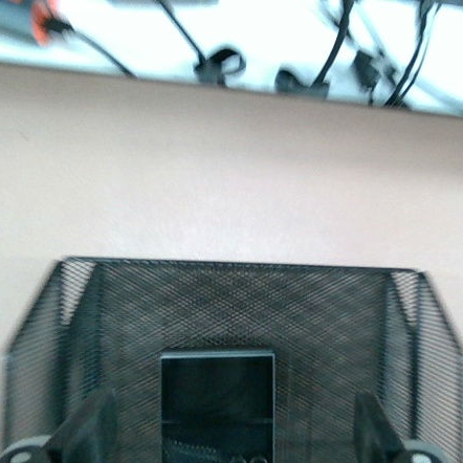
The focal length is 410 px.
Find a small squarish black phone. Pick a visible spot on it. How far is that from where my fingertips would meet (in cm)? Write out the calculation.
Where the fingertips would meet: pixel (238, 400), depth ≈ 16.4 cm
Small squarish black phone: pixel (217, 415), depth ≈ 27.3 cm
Ahead = object depth - fingertip depth = 27.3 - 16.4 = 10.9 cm
Right of the fingertips ≈ -2.2 cm
Down from the fingertips ≈ 5.0 cm
Straight-line distance = √(ahead² + right² + down²) = √(10.9² + (-2.2)² + 5.0²) = 12.2 cm
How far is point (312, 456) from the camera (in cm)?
34.0
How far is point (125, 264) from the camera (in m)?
0.326
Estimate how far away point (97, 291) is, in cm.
32.4
